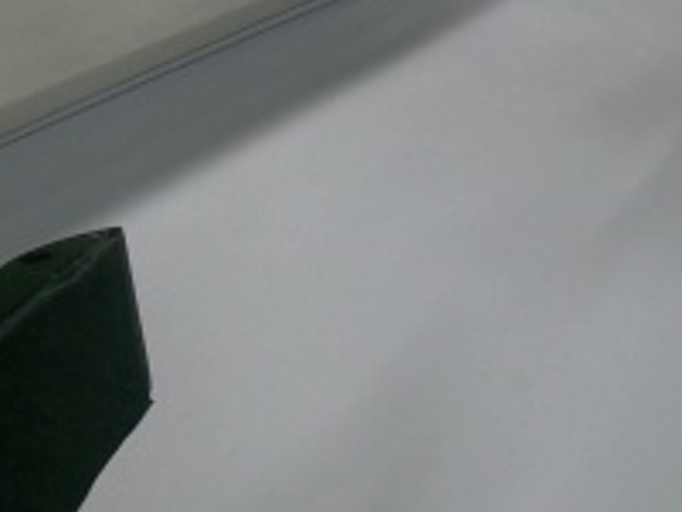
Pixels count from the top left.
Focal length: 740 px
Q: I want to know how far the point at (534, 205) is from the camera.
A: 249 mm.
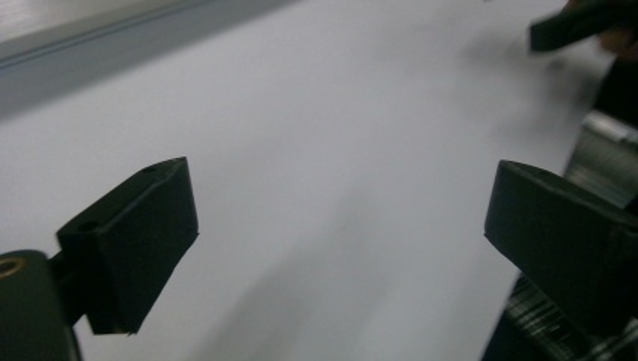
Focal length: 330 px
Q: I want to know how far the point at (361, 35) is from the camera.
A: 279 mm.
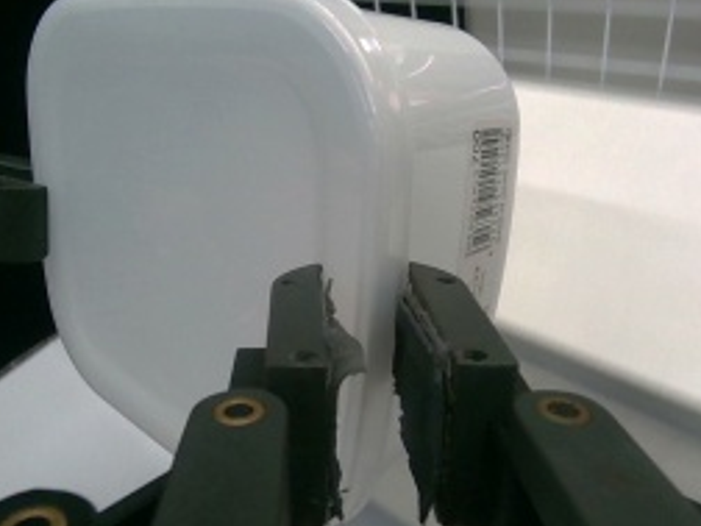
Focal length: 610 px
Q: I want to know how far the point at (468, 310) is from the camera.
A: 91 mm.
